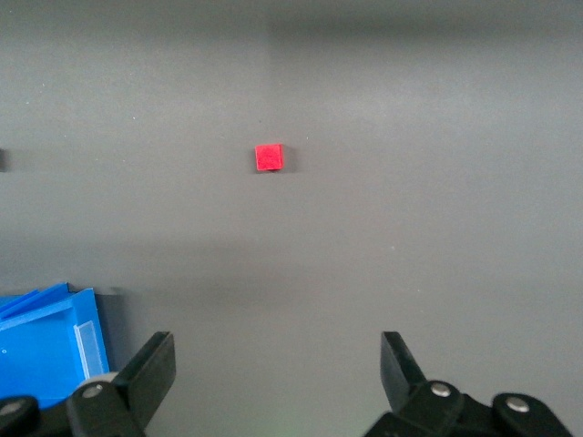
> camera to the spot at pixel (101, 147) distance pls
0.553 m.
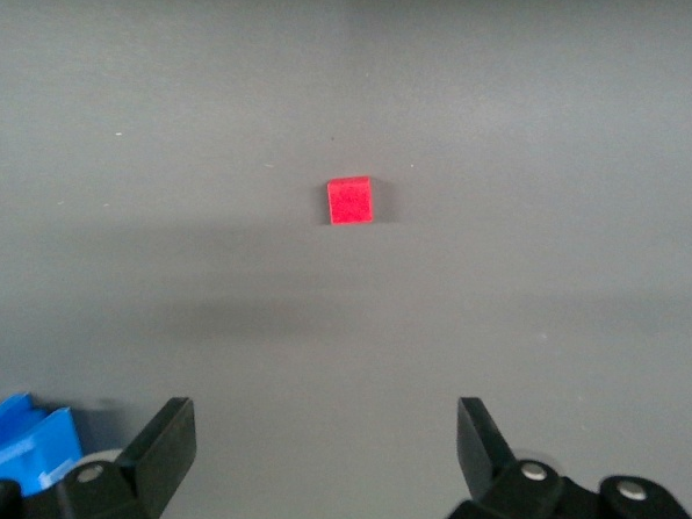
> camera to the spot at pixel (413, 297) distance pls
0.446 m.
